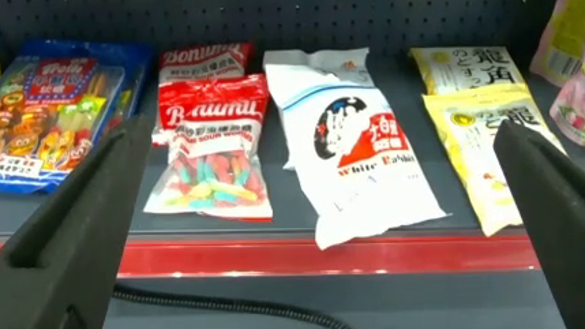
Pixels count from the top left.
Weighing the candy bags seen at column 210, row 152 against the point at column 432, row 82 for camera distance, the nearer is the candy bags seen at column 210, row 152.
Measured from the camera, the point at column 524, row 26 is 52.3 cm away.
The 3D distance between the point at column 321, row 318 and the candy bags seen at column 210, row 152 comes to 36.7 cm.
